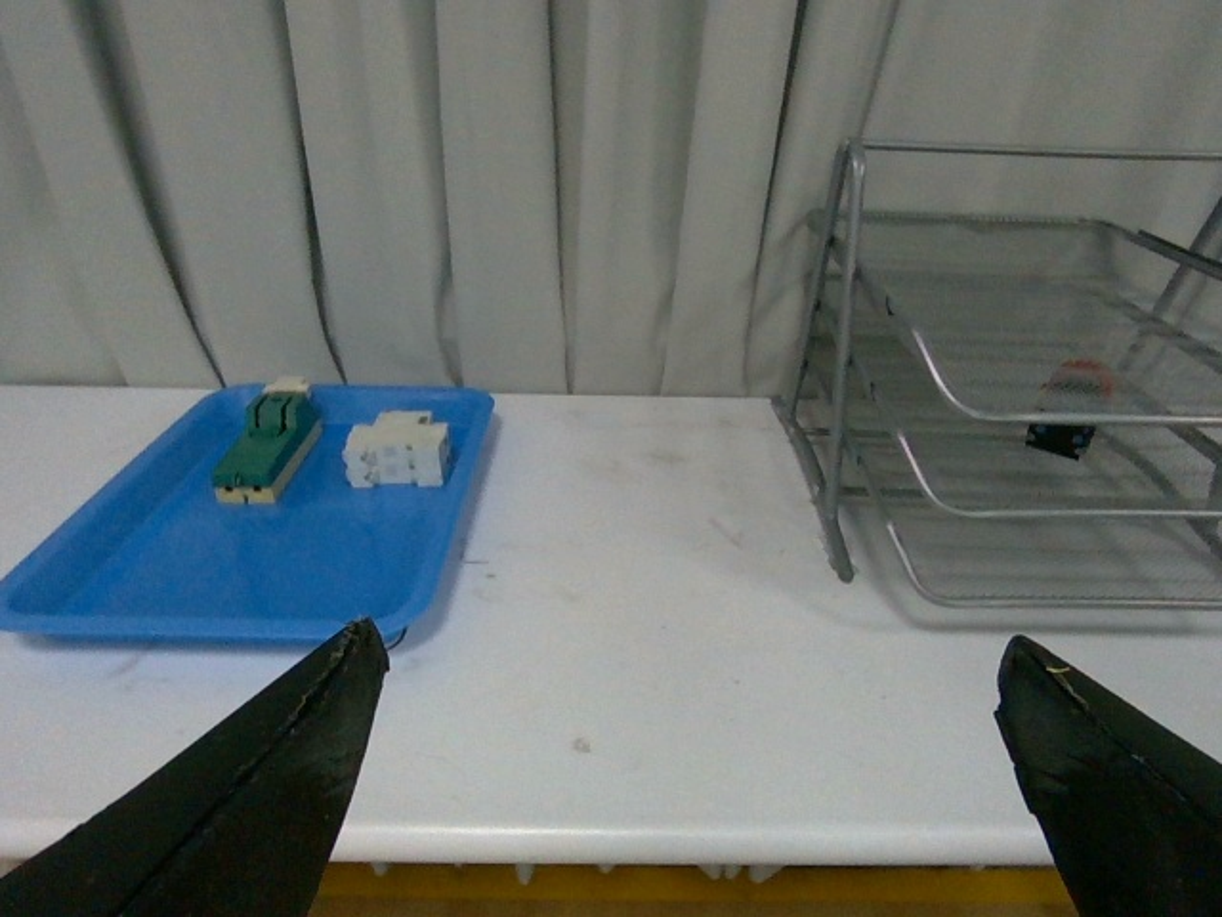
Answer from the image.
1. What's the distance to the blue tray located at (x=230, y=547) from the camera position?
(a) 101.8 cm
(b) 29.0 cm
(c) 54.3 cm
c
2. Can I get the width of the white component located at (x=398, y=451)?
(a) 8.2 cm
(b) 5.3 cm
a
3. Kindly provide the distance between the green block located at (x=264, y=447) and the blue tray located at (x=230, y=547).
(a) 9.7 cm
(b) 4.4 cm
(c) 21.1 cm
a
